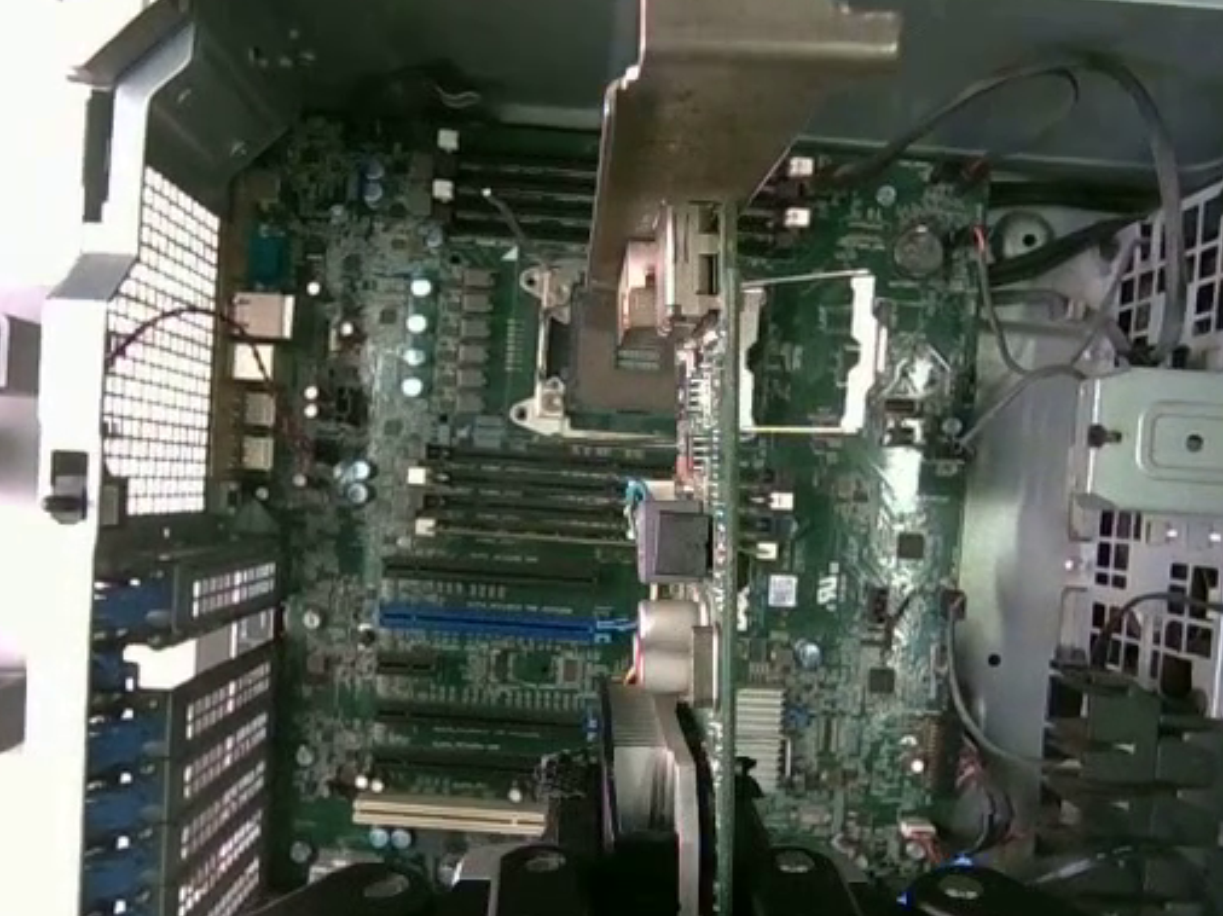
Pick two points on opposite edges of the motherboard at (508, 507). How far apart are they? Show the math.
Actual size: about 29.5 cm
Opposite edges: (250, 496), (957, 528)
Size in the image = sqrt((957 - 250)^2 + (528 - 496)^2) = 708 px
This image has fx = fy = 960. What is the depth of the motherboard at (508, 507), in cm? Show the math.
Depth = focal length * actual size / size in the image = 960 * 29.5 / 708 = 40.0 cm
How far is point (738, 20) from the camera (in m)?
0.087
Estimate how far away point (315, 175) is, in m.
0.394
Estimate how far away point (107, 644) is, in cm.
26.5
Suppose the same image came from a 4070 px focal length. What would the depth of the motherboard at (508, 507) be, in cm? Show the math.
Depth = focal length * actual size / size in the image = 4070 * 29.5 / 708 = 169.6 cm
